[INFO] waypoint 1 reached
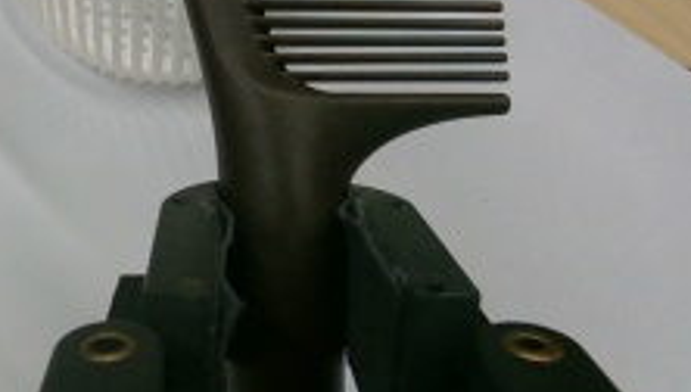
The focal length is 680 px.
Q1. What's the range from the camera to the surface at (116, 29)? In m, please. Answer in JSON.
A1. {"estimate_m": 0.214}

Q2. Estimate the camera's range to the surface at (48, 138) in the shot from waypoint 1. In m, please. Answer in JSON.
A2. {"estimate_m": 0.225}

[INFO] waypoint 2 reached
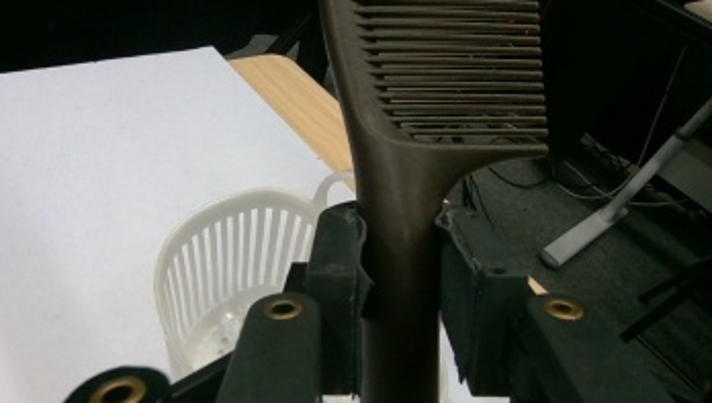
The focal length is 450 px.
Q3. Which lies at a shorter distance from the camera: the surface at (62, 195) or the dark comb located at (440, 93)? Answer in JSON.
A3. {"estimate": "dark comb located at (440, 93)"}

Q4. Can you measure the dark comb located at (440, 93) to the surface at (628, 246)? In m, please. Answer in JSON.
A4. {"estimate_m": 1.626}

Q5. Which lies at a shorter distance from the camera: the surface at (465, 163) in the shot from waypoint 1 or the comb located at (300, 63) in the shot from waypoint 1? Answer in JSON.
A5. {"estimate": "comb located at (300, 63) in the shot from waypoint 1"}

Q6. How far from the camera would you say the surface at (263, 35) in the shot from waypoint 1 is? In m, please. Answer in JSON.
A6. {"estimate_m": 0.093}

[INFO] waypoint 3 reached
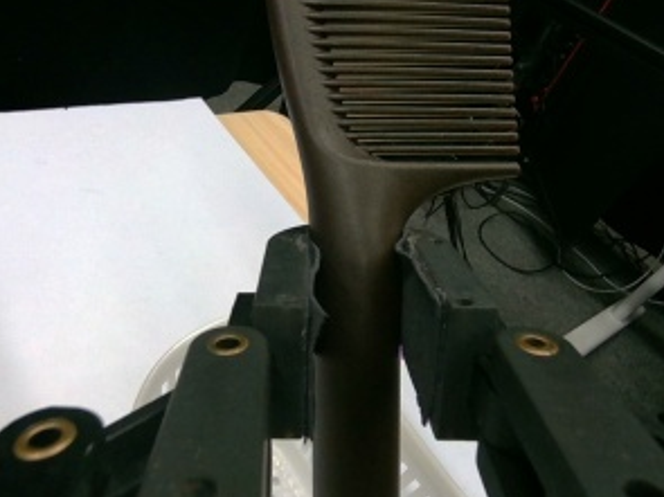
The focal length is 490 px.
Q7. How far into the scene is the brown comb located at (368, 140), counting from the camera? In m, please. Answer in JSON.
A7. {"estimate_m": 0.096}

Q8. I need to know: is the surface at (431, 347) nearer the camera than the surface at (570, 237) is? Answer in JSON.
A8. {"estimate": true}

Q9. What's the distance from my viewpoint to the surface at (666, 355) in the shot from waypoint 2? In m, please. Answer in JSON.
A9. {"estimate_m": 1.163}

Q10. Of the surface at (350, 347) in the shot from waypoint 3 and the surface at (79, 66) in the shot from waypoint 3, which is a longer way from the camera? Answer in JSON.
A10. {"estimate": "surface at (79, 66) in the shot from waypoint 3"}

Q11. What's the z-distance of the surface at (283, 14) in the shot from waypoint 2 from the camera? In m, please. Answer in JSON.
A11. {"estimate_m": 1.550}

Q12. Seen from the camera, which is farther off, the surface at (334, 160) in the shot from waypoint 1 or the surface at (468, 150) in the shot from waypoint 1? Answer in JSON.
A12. {"estimate": "surface at (468, 150) in the shot from waypoint 1"}

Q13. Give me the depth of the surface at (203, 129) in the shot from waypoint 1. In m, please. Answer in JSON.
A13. {"estimate_m": 0.242}

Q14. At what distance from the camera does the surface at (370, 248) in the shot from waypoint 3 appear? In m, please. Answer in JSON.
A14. {"estimate_m": 0.093}

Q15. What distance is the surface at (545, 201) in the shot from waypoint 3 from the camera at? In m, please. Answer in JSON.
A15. {"estimate_m": 1.599}

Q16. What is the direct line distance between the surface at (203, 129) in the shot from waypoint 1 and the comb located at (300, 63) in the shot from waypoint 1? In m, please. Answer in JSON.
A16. {"estimate_m": 0.156}

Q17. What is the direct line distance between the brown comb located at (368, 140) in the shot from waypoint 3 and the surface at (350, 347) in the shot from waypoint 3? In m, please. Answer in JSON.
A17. {"estimate_m": 0.040}

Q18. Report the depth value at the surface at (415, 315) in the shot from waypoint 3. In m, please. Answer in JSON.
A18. {"estimate_m": 0.087}

